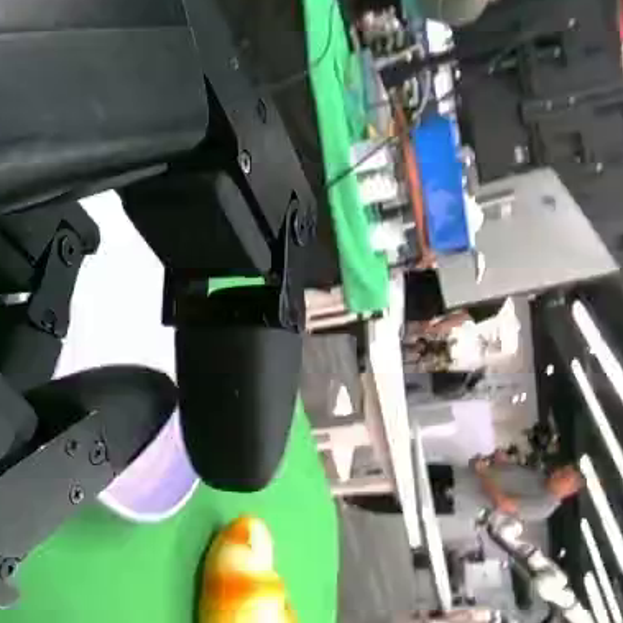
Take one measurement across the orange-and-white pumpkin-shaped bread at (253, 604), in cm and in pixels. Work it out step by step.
Physical size ≈ 5.3 cm
Edge pixels: (200, 621), (286, 594)
Apparent size = √((286 - 200)² + (621 - 594)²) = 90 px
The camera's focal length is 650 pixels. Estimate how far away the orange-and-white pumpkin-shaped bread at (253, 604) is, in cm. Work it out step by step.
Depth = focal length × physical size / apparent size = 650 × 5.3 / 90 = 38.3 cm
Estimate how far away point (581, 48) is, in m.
2.09
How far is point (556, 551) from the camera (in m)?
5.57
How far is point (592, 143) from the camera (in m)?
2.14
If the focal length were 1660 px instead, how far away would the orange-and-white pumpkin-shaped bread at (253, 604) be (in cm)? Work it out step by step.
Depth = focal length × physical size / apparent size = 1660 × 5.3 / 90 = 97.8 cm
